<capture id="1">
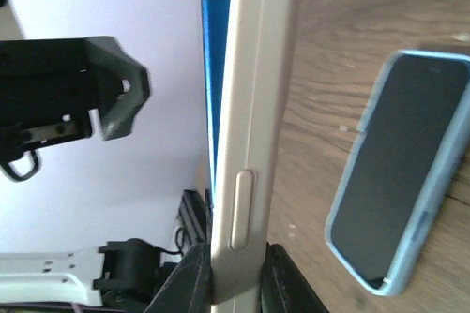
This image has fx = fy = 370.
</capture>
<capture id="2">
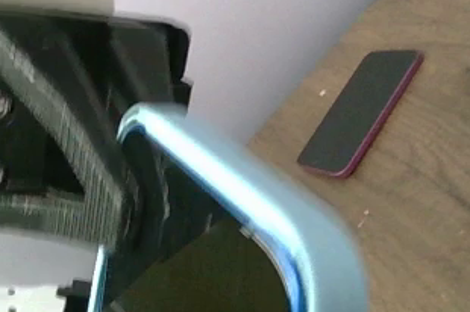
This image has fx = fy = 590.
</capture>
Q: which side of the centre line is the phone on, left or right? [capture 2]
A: Right
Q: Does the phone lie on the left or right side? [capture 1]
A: Right
